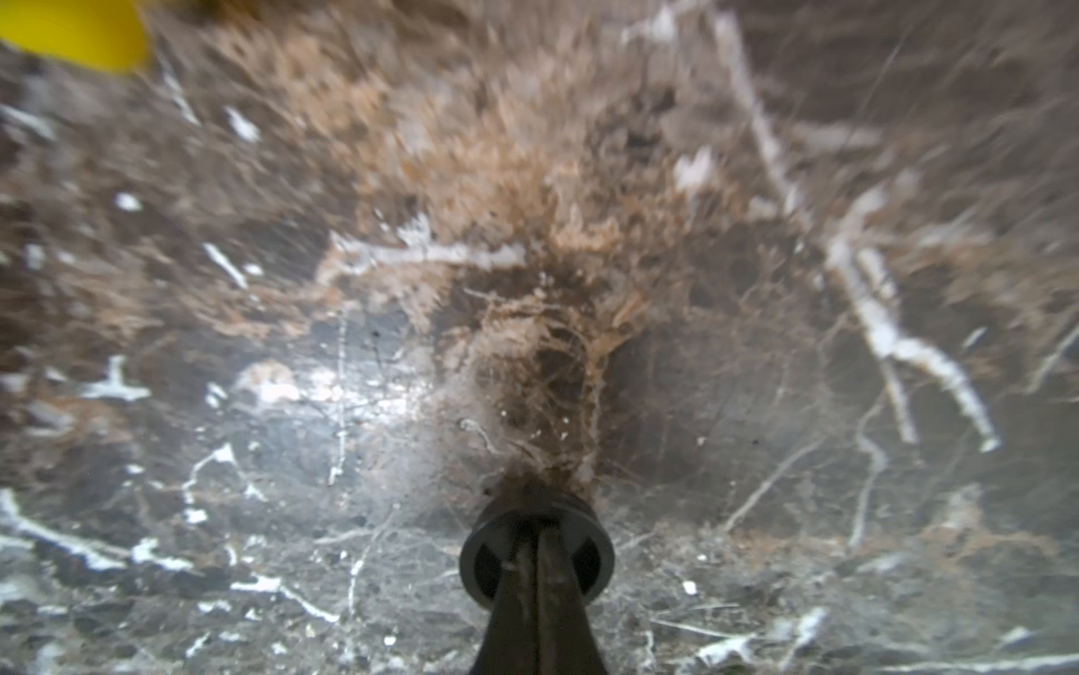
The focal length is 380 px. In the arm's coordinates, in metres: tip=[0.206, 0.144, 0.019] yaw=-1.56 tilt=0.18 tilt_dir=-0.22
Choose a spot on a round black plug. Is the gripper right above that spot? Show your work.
Round black plug: pixel (485, 561)
Spot straight below the gripper: (538, 514)
Offset right in the picture ~ -0.013 m
Offset up in the picture ~ -0.002 m
Picture right, in the arm's axes = (cos(yaw), sin(yaw)) = (cos(-1.56), sin(-1.56)) = (0.011, -1.000)
Picture up, in the arm's axes = (-sin(yaw), cos(yaw)) = (1.000, 0.011)
Move = offset right * picture right + offset up * picture up = -0.013 * (0.011, -1.000) + (-0.002) * (1.000, 0.011) = (-0.002, 0.013) m
Goal = tip + move = (0.206, 0.144) + (-0.002, 0.013) = (0.204, 0.157) m
Length of the move = sqrt((-0.002)**2 + 0.013**2) = 0.013 m
Lined up (within 0.02 m)? 0.013 < 0.02, so yes
